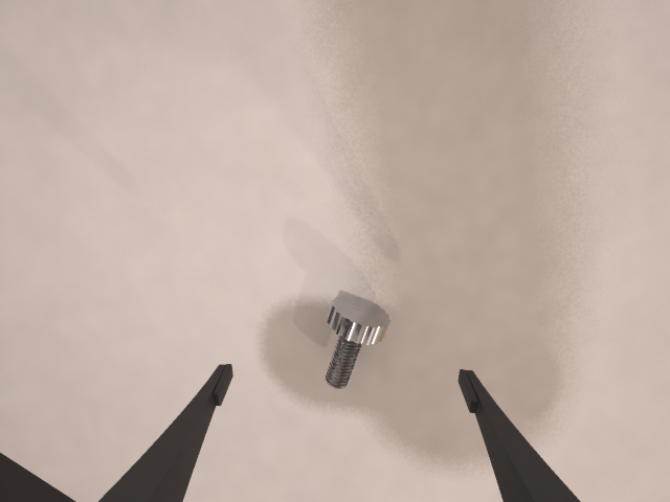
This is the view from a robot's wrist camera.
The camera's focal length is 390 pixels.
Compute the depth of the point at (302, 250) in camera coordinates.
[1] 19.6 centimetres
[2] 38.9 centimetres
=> [1]
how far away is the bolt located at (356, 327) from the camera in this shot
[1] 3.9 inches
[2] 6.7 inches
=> [2]
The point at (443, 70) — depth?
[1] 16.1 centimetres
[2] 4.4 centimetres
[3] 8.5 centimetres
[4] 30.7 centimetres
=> [1]
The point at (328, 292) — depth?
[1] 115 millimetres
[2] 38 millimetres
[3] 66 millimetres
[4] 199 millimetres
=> [4]
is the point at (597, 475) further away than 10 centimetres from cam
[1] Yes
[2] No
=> [1]
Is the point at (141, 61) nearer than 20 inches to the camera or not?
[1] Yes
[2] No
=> [1]
